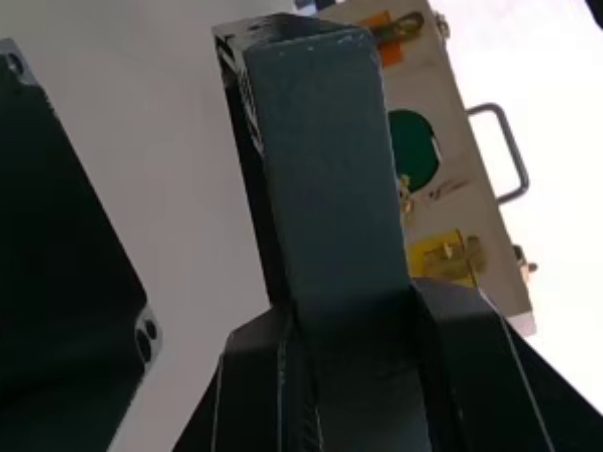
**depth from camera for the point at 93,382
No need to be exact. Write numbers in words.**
fifteen centimetres

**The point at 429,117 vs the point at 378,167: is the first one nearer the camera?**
no

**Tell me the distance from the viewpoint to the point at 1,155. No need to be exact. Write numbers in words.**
fifteen centimetres

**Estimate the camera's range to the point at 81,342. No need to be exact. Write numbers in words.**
sixteen centimetres

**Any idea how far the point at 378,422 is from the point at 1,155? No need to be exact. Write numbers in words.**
ten centimetres

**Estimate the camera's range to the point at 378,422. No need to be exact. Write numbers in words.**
ten centimetres

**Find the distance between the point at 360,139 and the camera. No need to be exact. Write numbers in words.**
nine centimetres

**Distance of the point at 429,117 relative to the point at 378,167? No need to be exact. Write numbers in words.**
fifty-five centimetres

